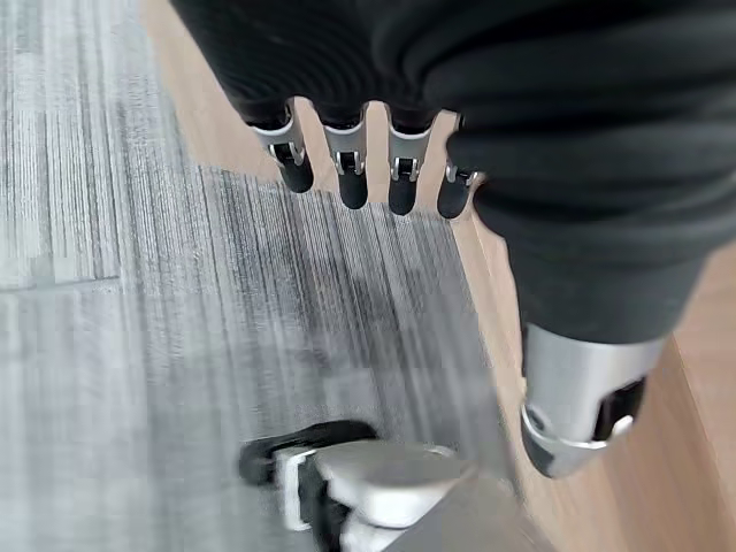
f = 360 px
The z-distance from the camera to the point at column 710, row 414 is 55.2 centimetres.
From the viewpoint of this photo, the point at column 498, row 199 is 5.7 centimetres away.
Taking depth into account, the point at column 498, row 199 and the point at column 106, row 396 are 54.2 centimetres apart.
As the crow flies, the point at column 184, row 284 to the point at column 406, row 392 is 35.6 centimetres.
